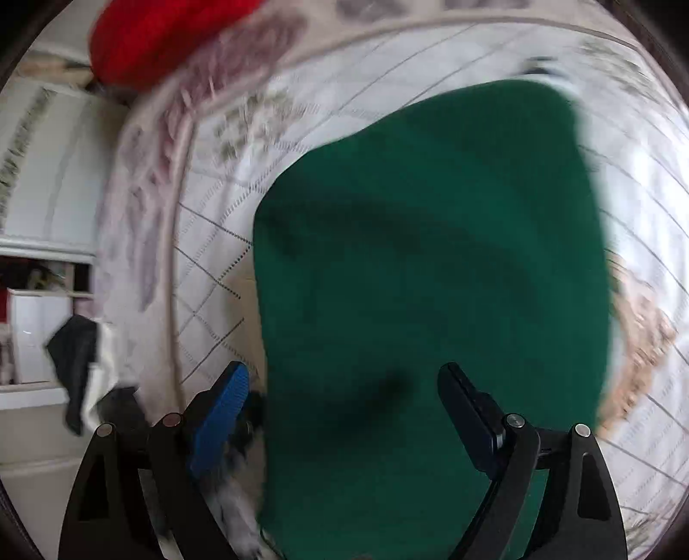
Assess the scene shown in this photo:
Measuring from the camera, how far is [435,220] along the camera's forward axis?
13.6cm

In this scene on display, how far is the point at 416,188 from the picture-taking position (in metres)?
0.140

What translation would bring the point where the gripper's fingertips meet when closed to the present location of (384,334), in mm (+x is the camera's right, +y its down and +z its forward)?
(23, -12, 14)

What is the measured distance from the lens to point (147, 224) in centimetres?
31.3

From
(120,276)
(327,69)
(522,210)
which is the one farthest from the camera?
(120,276)

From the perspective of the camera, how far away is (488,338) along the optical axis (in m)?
0.125

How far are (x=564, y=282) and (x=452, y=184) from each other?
8.8cm

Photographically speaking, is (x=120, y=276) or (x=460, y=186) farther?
(x=120, y=276)

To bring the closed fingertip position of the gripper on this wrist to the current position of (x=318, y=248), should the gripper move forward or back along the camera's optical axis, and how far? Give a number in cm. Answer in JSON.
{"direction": "forward", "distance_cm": 3.1}

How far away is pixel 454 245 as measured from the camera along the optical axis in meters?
0.133

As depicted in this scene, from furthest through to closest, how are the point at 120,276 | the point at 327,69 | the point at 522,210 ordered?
the point at 120,276 > the point at 327,69 > the point at 522,210

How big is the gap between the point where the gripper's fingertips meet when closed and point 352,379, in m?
0.022

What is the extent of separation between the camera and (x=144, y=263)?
309 millimetres

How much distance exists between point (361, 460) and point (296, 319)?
0.318ft

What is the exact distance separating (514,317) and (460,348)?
35mm

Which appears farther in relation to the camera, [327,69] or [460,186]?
[327,69]

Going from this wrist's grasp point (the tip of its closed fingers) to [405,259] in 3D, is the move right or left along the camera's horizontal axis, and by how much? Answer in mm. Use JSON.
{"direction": "right", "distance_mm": 35}

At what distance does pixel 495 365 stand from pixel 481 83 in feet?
0.676

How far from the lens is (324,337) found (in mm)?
154

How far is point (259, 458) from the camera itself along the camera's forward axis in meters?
0.187

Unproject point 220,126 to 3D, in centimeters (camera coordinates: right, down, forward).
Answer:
(-14.8, -20.0, 25.4)

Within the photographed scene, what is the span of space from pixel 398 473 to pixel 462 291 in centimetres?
11.3

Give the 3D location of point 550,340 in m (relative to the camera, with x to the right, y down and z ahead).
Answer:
(0.118, 0.028, 0.113)

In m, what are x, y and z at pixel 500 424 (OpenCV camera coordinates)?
(0.053, 0.045, 0.068)

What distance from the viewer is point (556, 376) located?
4.28 inches

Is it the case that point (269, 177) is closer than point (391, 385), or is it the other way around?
point (391, 385)

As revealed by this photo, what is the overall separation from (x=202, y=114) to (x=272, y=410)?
0.381m
